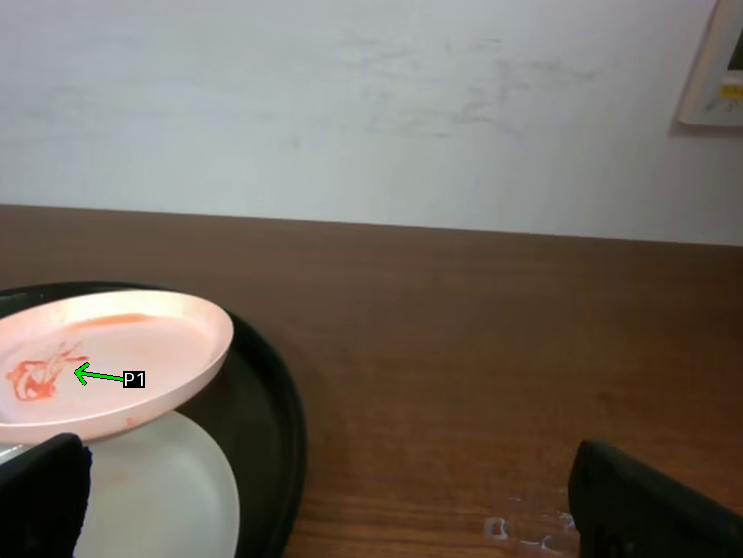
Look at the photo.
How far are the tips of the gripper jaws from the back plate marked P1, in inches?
11.7 inches
